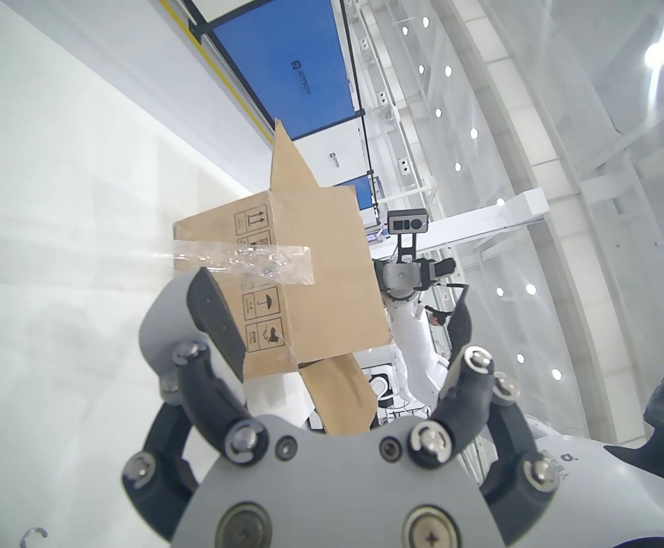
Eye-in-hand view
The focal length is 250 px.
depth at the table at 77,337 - 21cm
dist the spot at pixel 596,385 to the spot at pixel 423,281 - 798cm
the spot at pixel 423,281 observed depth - 36cm
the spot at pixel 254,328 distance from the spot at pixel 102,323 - 15cm
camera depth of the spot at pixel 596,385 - 521cm
